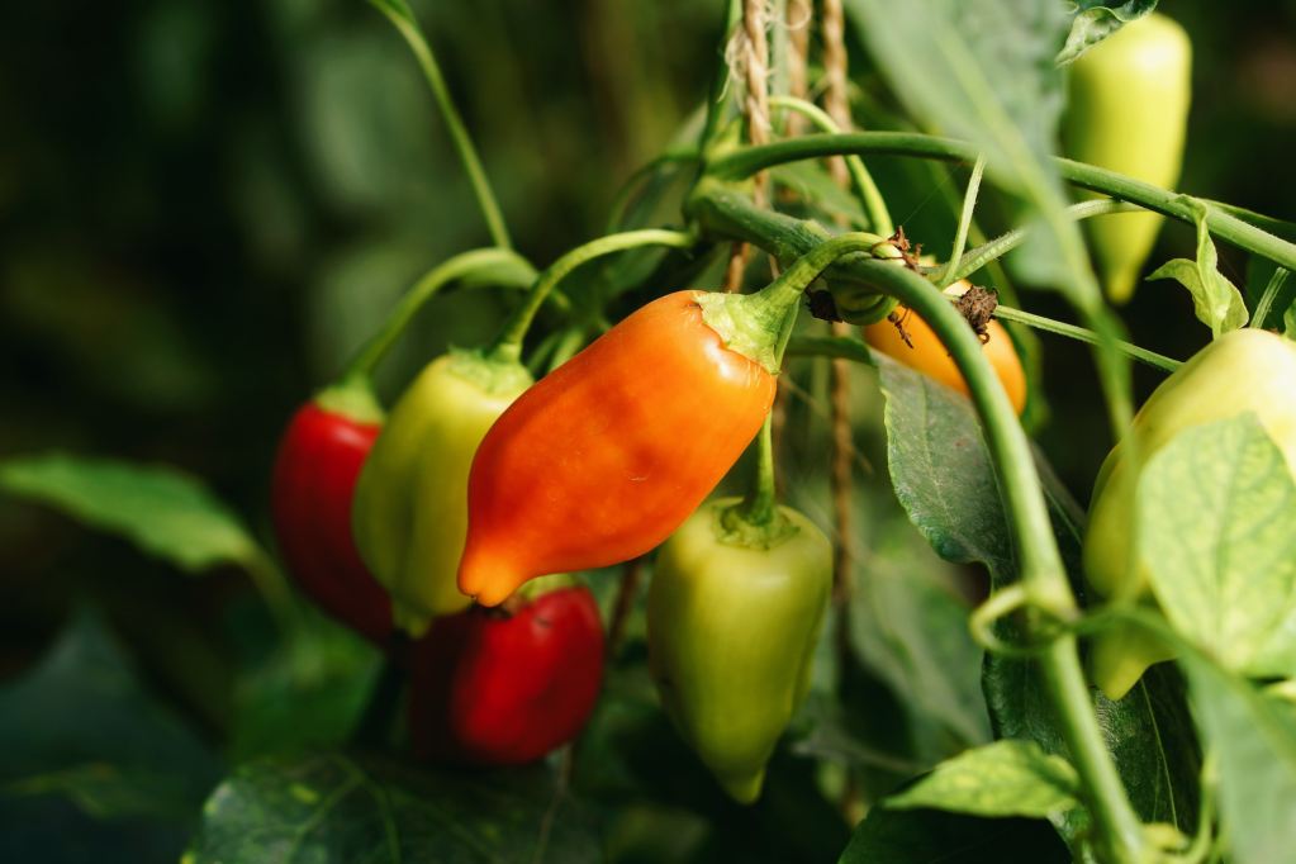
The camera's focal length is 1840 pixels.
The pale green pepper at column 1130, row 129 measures 4.2 centimeters across.
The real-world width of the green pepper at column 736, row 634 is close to 4.5 centimeters.
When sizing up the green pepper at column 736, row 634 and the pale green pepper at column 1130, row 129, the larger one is the pale green pepper.
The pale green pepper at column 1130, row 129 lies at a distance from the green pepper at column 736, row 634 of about 25.6 centimeters.
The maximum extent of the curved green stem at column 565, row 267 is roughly 6.2 centimeters.
